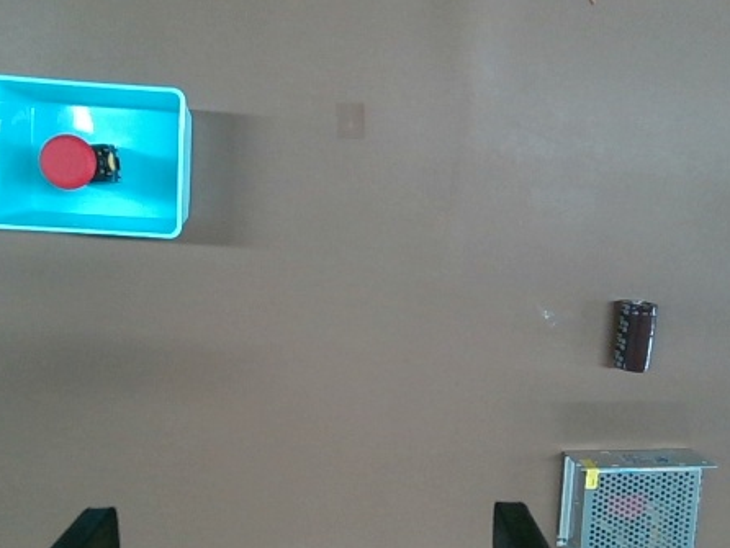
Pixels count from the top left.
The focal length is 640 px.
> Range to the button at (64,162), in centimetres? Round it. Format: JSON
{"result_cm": 44}
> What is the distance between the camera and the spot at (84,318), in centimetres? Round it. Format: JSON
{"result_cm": 54}
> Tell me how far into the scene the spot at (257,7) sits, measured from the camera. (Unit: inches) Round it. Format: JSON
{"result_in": 20}
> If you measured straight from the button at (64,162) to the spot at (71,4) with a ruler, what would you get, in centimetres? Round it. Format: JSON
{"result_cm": 15}
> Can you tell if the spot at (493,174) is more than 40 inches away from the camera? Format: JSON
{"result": false}
